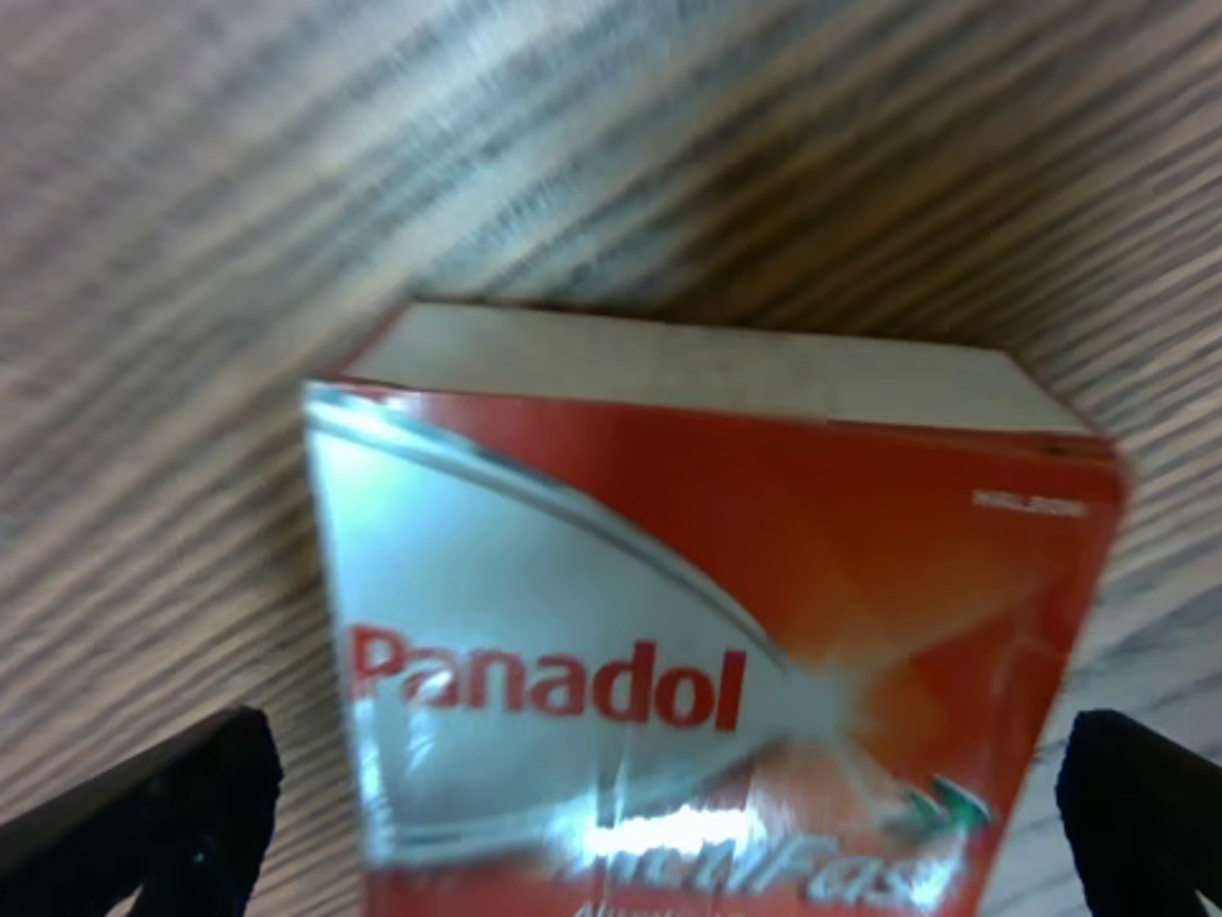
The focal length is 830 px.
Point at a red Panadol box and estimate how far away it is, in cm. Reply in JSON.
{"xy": [719, 548], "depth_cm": 7.6}
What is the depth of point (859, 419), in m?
0.07
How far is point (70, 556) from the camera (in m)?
0.11
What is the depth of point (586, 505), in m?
0.07
